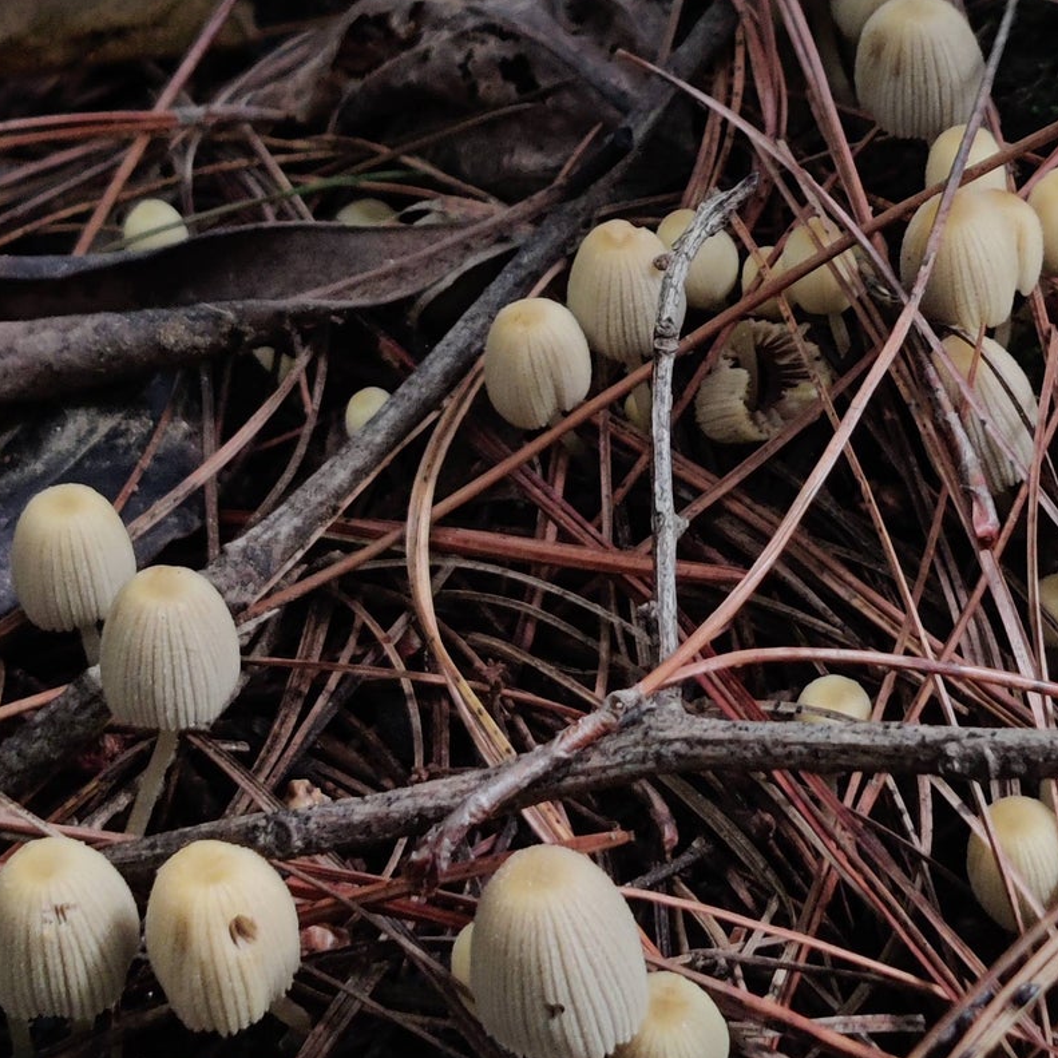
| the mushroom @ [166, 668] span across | 1.1 centimetres |
